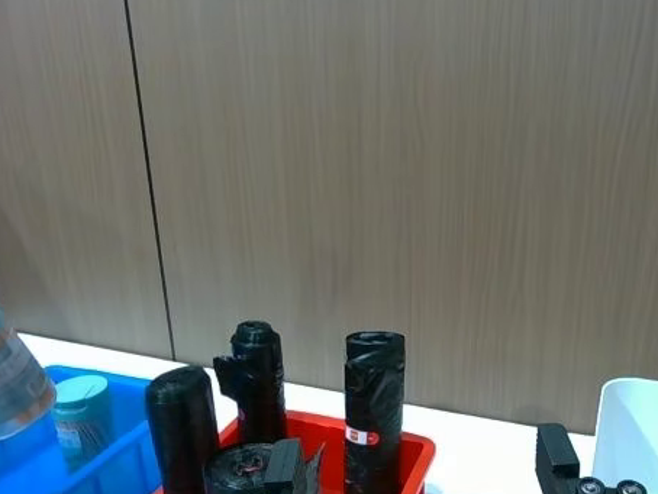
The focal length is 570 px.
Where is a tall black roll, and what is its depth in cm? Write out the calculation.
Location: (373, 352)
Edges: (347, 436), (399, 436)
Span in pixels = 399 - 347 = 52 px
True span ~ 4.0 cm
Distance from the camera = focal length * true span / span in pixels = 570 * 4.0 / 52 = 43.8 cm
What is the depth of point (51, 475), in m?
0.52
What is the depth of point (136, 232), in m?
0.70
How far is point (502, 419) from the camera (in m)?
0.62
